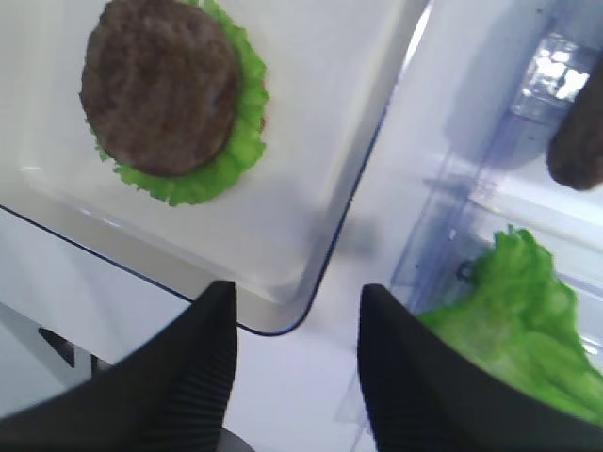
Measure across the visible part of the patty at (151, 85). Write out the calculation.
Physical span: about 8.5 cm
Edges: (82, 75), (235, 98)
Span in pixels = sqrt((235 - 82)^2 + (98 - 75)^2) = 155 px
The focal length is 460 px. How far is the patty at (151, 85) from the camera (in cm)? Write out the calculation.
Depth = focal length * physical span / span in pixels = 460 * 8.5 / 155 = 25.2 cm
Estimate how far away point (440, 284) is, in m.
0.25
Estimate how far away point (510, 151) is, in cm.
22.9
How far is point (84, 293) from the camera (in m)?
0.34
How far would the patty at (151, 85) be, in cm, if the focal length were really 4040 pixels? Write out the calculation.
Depth = focal length * physical span / span in pixels = 4040 * 8.5 / 155 = 221.5 cm
